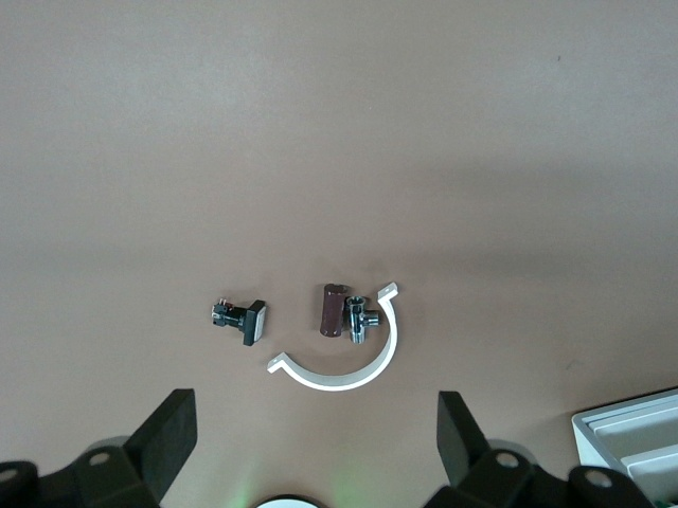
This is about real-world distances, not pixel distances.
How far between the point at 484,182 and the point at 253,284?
0.304m

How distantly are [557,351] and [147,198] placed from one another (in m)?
0.557

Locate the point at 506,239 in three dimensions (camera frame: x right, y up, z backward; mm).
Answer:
(199, 23, -496)

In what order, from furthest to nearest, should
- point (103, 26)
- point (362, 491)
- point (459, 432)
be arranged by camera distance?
point (362, 491) > point (103, 26) > point (459, 432)

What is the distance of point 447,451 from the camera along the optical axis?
133 millimetres

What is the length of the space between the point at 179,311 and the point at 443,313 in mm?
340

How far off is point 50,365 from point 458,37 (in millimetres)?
656

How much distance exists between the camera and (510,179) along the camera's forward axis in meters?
0.473

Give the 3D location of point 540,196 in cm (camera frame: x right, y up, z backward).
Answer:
(23.3, 7.3, -47.9)

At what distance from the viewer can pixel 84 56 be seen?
0.435 metres

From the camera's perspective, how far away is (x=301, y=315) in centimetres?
53.0

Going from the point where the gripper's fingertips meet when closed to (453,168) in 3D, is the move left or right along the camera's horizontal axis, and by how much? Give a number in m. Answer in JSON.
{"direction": "right", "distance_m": 0.138}

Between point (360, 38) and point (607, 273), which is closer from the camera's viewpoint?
point (360, 38)

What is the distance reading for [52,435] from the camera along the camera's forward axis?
0.592m

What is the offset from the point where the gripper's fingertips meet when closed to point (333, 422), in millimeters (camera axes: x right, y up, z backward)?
(-3, -172, -418)

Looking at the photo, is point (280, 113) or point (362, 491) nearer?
point (280, 113)

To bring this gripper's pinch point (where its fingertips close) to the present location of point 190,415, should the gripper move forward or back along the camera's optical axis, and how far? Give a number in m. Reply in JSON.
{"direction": "back", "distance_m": 0.019}

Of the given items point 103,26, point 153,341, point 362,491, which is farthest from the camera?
point 362,491

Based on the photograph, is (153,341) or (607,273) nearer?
(607,273)

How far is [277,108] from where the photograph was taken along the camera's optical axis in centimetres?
45.0

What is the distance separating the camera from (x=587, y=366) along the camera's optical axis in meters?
0.552

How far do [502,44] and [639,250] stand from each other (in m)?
0.299

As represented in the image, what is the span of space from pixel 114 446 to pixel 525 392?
56.9 centimetres

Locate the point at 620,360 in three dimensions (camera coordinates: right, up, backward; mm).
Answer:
(375, -138, -549)

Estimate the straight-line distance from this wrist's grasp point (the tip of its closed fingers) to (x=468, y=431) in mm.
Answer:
67

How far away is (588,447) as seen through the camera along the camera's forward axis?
0.528 m

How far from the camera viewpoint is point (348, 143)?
0.462 metres
